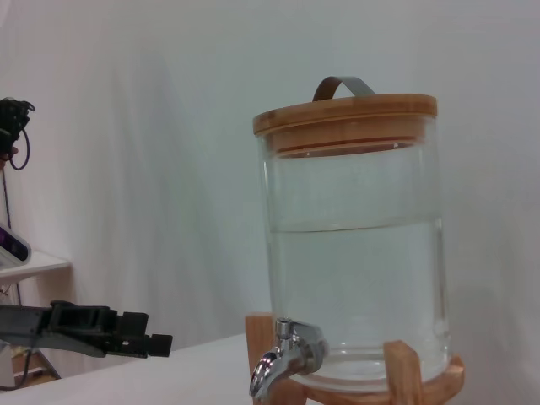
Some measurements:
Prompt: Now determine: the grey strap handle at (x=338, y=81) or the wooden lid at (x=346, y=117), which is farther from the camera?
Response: The grey strap handle.

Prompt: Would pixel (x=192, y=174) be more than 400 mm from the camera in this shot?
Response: Yes.

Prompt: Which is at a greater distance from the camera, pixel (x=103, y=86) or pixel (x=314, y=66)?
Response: Pixel (x=103, y=86).

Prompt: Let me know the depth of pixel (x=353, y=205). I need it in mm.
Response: 384 mm.

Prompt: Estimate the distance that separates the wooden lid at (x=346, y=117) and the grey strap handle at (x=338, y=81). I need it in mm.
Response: 73 mm.

